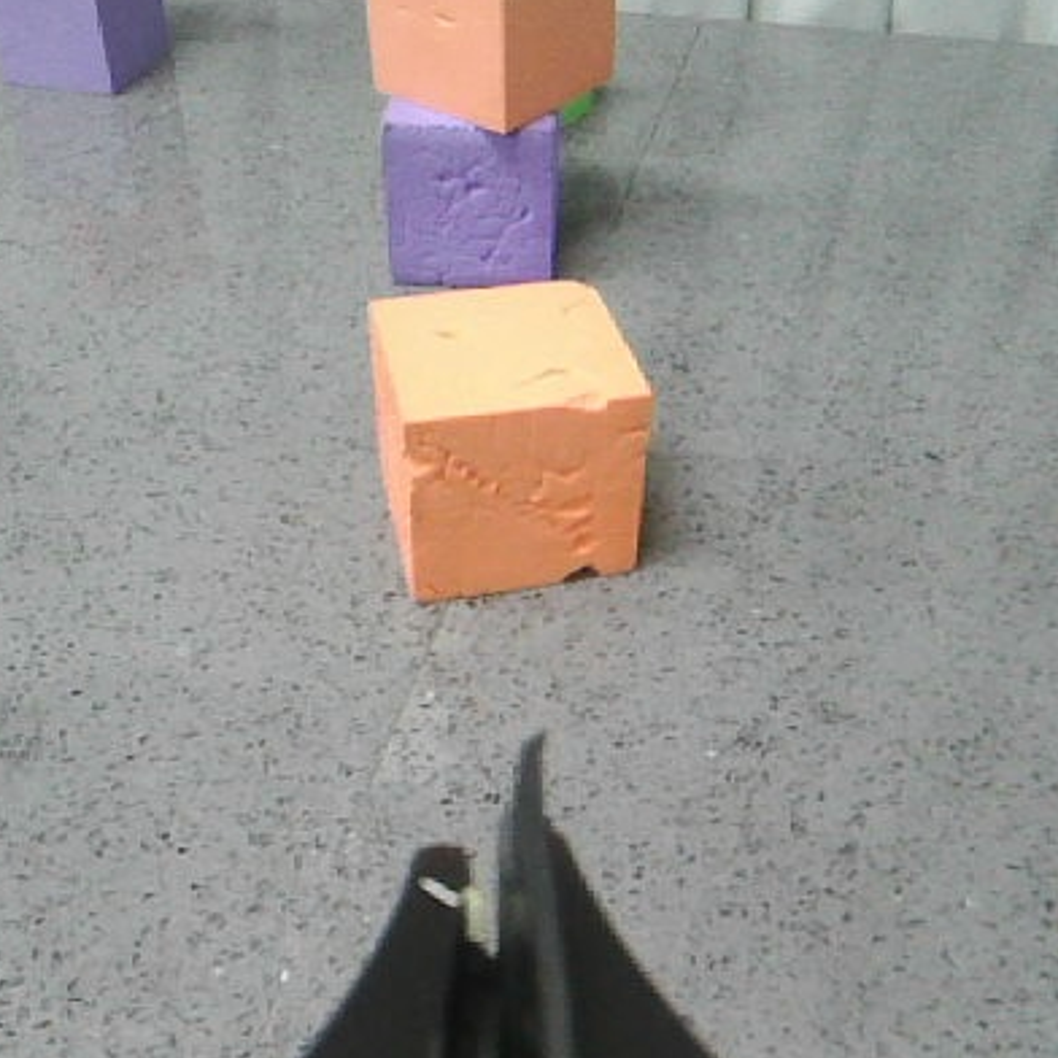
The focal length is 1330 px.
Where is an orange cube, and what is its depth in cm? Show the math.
Location: (492, 44)
Edge pixels: (371, 47), (614, 47)
Size in the image = 614 − 371 = 243 px
Real size ≈ 8.3 cm
Distance from the camera = focal length × real size ÷ size in the image = 1330 × 8.3 ÷ 243 = 45.4 cm
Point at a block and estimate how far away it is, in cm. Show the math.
Location: (511, 387)
Edge pixels: (500, 288), (534, 583)
Size in the image = √((534 − 500)² + (583 − 288)²) = 297 px
Real size ≈ 8.0 cm
Distance from the camera = focal length × real size ÷ size in the image = 1330 × 8.0 ÷ 297 = 35.8 cm
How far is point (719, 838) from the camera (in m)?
0.299
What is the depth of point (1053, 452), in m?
0.404
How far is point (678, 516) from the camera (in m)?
0.384
